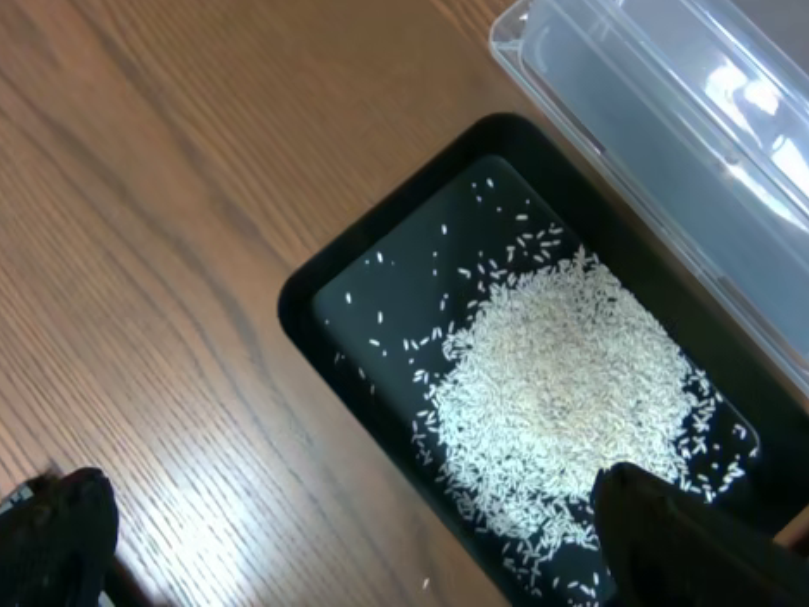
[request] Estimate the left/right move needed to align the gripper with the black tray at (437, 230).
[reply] Taken left-right from the claw, the black tray at (437, 230) is located 5.4cm to the right.
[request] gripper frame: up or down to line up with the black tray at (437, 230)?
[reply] To aim directly at the black tray at (437, 230), the end effector must shift, in its own frame, down.
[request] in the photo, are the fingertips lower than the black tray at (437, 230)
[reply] Yes.
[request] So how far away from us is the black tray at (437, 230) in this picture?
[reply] The depth at the black tray at (437, 230) is 35.3cm.
